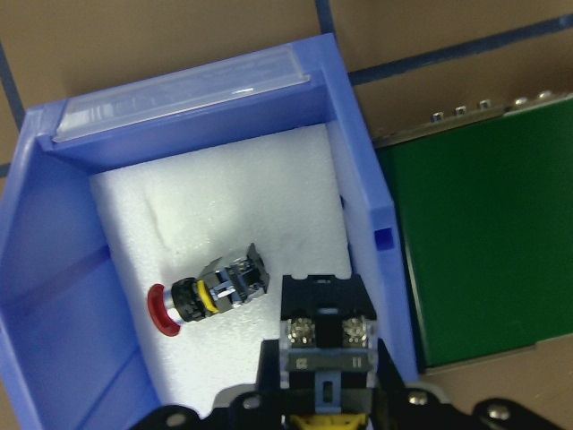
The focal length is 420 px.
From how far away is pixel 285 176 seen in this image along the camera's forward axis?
29.2cm

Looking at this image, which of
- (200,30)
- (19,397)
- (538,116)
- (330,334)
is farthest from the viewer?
(200,30)

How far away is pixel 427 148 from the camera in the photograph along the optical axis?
24.6cm

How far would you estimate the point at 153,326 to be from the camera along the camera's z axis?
312 millimetres

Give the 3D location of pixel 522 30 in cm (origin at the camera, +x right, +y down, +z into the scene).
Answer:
(17.0, -13.6, 30.1)

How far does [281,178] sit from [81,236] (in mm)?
139

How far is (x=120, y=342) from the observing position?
0.30 meters

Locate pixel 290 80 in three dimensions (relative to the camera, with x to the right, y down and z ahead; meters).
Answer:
(0.001, -0.080, 0.243)

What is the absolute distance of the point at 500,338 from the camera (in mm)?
270

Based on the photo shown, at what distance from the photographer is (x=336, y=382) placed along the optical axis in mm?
122

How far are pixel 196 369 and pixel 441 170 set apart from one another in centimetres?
22.9

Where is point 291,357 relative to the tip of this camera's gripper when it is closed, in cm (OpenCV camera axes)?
(-1.2, -1.5, -3.6)

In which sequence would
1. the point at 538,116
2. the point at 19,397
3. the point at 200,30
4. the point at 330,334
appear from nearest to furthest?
the point at 330,334 → the point at 19,397 → the point at 538,116 → the point at 200,30

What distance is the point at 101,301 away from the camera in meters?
0.28

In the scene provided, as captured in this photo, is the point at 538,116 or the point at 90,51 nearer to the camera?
the point at 538,116

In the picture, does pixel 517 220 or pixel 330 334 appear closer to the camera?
pixel 330 334

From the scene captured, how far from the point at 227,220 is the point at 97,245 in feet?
0.30

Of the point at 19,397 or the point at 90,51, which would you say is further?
the point at 90,51

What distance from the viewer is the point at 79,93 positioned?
0.31m

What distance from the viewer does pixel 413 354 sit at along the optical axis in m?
0.20

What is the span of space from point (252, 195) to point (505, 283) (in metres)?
0.17

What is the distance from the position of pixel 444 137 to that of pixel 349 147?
7.4 centimetres

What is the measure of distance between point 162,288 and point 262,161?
0.11 m

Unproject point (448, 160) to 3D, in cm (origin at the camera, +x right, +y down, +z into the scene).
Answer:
(9.5, -3.3, 24.7)

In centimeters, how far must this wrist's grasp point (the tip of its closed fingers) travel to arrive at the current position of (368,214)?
6.9

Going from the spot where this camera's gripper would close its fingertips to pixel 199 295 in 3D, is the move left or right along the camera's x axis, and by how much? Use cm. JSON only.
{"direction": "left", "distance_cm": 7.0}

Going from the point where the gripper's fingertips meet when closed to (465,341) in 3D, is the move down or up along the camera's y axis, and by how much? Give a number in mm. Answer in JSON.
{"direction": "down", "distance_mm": 24}
